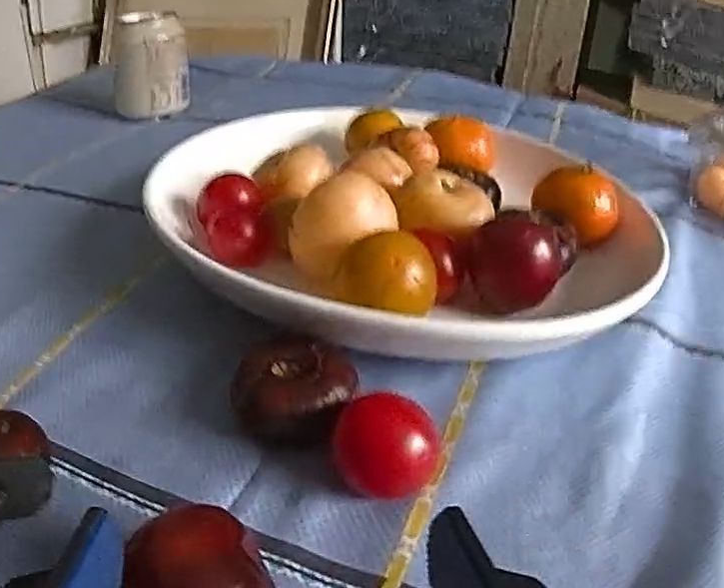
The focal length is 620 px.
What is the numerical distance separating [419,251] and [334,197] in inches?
1.70

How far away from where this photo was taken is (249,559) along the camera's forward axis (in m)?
0.13

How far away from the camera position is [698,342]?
266 millimetres

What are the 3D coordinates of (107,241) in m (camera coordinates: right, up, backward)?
(-0.133, 0.030, -0.304)

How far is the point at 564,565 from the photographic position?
0.16 m

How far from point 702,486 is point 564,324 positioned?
0.08m

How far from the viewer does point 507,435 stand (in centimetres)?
20.7

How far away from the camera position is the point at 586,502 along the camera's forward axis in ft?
0.60

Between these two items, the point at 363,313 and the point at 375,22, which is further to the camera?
the point at 375,22

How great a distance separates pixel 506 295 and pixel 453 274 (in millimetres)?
23

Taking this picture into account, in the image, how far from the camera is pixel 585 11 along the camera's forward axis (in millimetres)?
1192

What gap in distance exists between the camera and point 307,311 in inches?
7.77

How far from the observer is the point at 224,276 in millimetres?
208

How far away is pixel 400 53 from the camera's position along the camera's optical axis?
4.504 feet

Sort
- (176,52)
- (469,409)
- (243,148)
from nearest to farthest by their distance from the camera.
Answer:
(469,409), (243,148), (176,52)

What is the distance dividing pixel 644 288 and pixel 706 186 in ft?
0.83

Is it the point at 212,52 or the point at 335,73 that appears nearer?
the point at 335,73

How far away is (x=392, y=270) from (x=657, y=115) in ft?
3.98

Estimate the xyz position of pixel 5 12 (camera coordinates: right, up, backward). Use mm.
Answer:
(-836, 730, -1214)

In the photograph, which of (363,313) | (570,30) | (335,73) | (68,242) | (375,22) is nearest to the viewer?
(363,313)

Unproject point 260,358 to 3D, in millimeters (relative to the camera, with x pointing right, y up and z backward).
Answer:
(-34, -21, -201)

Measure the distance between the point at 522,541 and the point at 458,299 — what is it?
112mm

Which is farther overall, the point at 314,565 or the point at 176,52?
the point at 176,52
